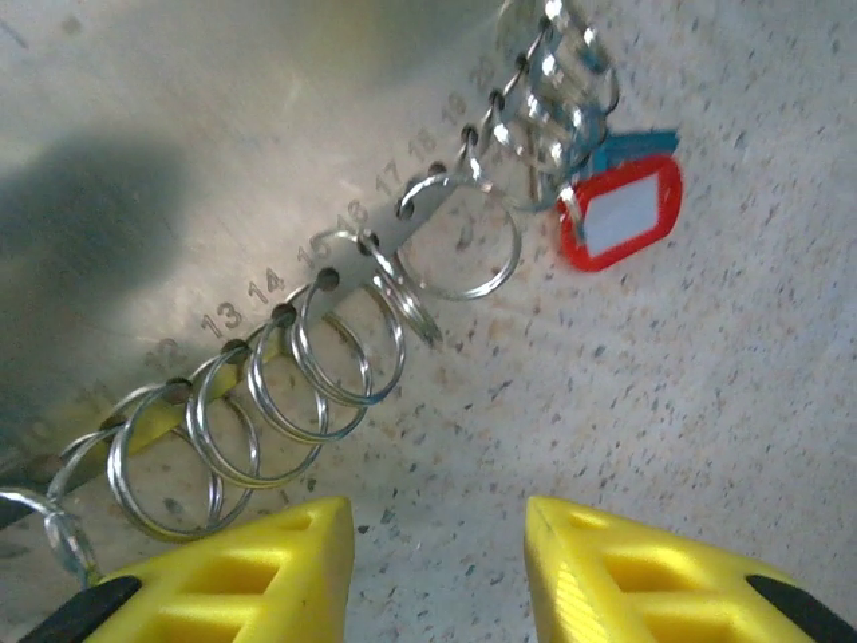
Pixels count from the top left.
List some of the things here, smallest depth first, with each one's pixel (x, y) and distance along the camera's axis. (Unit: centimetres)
1. silver metal ring: [67, 540], 7.3 cm
2. numbered metal plate: [169, 170], 7.5 cm
3. silver metal ring: [118, 457], 7.6 cm
4. silver metal ring: [198, 423], 8.2 cm
5. silver metal ring: [299, 339], 8.7 cm
6. silver metal ring: [397, 283], 9.9 cm
7. silver metal ring: [547, 189], 11.5 cm
8. silver metal ring: [569, 197], 11.7 cm
9. red key tag: [612, 216], 12.5 cm

